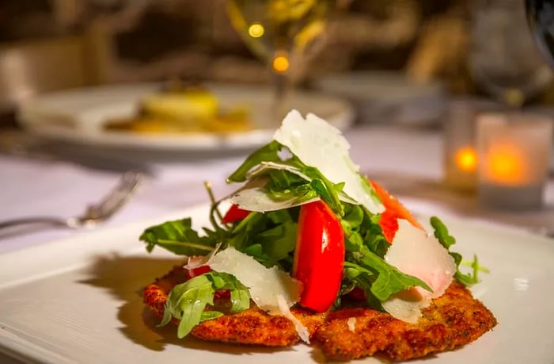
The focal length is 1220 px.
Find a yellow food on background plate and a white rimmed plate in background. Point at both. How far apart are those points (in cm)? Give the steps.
Yellow food on background plate: at (183, 115), depth ≈ 106.9 cm
White rimmed plate in background: at (123, 102), depth ≈ 115.7 cm
Difference in the image plane ≈ 6.6 cm
Depth difference = 115.7 − 106.9 = 8.8 cm
Total distance = √(difference in the image plane² + depth difference²) = √(6.6² + 8.8²) = 11.0 cm
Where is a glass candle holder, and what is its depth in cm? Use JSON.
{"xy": [463, 142], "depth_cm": 87.5}
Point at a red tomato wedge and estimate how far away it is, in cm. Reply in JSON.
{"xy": [319, 255], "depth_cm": 57.5}
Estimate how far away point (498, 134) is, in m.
0.814
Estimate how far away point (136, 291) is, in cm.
61.5
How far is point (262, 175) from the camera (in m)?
0.610
